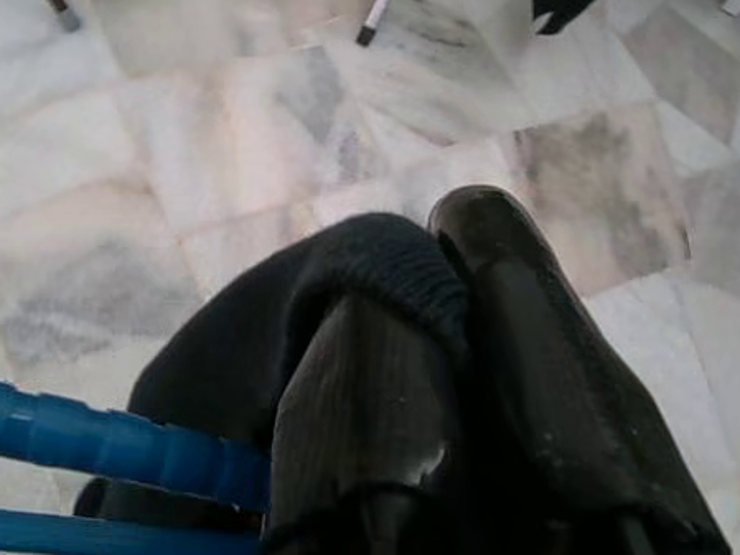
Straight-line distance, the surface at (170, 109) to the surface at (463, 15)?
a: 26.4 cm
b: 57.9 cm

b

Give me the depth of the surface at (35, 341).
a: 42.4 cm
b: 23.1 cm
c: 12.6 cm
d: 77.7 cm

d

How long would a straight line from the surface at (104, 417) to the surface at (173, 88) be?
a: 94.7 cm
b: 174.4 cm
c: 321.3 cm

a

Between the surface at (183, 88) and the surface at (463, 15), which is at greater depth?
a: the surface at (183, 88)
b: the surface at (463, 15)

b

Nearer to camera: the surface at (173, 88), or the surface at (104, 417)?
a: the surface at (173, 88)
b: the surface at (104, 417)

b

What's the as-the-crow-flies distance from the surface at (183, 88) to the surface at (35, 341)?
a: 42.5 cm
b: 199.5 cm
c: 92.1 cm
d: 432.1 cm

a

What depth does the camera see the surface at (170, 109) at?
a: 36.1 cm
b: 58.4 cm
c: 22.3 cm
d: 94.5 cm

d

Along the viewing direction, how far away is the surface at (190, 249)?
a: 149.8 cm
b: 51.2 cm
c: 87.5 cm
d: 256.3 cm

c

